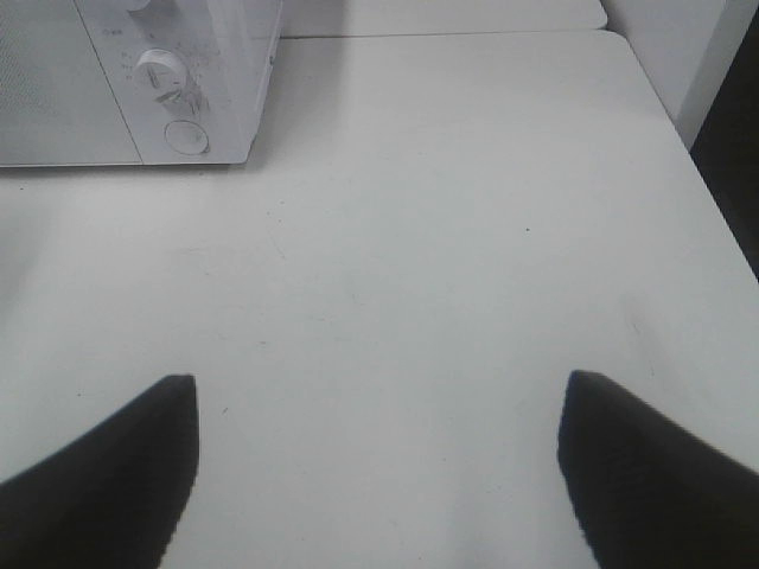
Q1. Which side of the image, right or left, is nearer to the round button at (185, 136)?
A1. Left.

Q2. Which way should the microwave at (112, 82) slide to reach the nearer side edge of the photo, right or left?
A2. Left.

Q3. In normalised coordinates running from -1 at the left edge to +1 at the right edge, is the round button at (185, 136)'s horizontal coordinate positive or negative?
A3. Negative.

